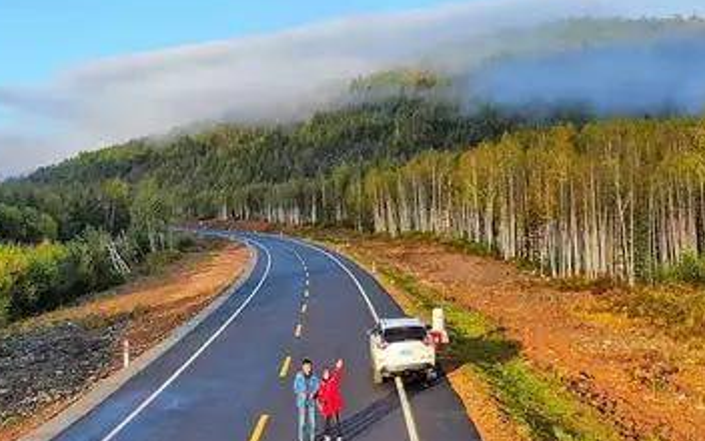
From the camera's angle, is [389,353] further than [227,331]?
No

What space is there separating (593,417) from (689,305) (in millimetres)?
21460

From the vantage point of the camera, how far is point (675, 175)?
7063 centimetres

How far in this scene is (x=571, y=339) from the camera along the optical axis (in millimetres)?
33180

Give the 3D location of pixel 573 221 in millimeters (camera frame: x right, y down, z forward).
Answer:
(19254, 107, 75747)

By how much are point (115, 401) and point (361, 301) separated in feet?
72.9

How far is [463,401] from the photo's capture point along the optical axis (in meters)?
21.1

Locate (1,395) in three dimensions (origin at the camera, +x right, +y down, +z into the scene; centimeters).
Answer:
(-1129, 564, 2985)

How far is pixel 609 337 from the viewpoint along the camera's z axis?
33743 mm

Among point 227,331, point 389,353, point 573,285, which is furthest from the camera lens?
point 573,285

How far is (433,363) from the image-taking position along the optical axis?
23.4 metres

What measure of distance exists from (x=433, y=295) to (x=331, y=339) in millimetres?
16117

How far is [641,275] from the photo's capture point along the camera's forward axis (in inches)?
3061

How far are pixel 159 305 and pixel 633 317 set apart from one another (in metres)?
28.7

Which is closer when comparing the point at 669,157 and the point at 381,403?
the point at 381,403

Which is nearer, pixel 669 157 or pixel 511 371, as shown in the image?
pixel 511 371

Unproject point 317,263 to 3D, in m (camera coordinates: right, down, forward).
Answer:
(-2.92, 3.67, 76.43)

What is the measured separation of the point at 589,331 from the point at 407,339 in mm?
14409

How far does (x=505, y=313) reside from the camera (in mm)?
41664

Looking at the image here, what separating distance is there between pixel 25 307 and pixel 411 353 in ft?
151

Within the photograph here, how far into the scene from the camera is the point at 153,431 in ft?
64.7

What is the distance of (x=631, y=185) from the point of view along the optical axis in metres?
72.9

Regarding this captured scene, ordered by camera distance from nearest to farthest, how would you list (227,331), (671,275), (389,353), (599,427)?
(599,427) < (389,353) < (227,331) < (671,275)
